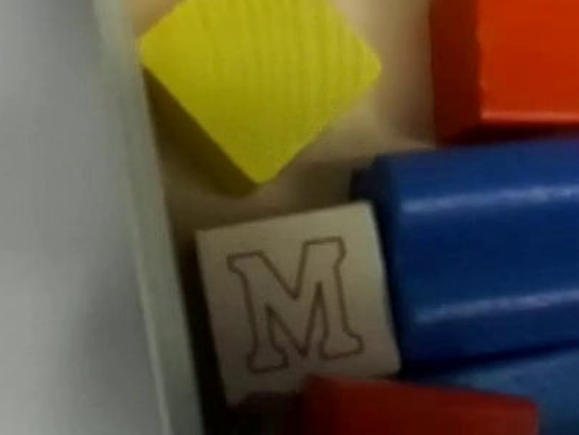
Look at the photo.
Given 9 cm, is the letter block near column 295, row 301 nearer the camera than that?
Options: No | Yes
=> No
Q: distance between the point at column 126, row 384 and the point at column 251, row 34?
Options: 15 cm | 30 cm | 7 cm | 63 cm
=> 7 cm
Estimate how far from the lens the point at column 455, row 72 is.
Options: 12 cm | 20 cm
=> 20 cm
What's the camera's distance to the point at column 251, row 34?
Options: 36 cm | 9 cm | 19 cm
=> 19 cm
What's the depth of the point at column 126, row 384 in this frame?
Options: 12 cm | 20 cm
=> 20 cm
